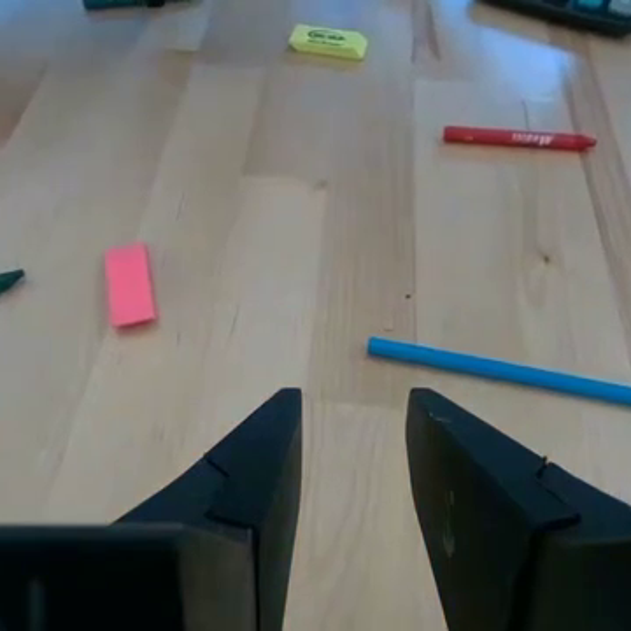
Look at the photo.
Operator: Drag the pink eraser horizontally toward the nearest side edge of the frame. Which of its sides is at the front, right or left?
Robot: left
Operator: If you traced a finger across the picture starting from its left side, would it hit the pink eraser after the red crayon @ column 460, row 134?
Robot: no
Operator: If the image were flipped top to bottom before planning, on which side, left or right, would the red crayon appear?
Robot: right
